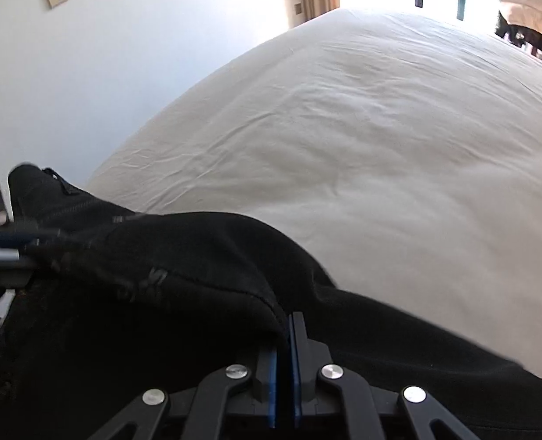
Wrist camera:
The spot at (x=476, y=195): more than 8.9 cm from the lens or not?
yes
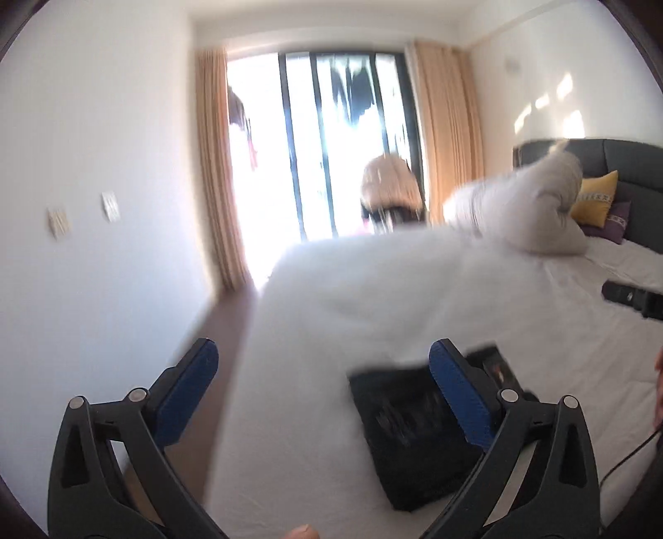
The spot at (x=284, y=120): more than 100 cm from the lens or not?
yes
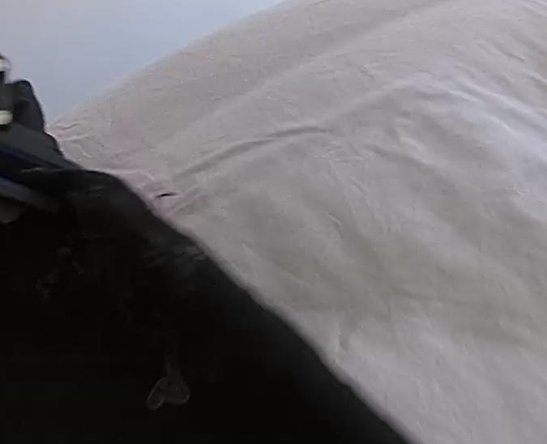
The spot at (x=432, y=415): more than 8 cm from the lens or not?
yes
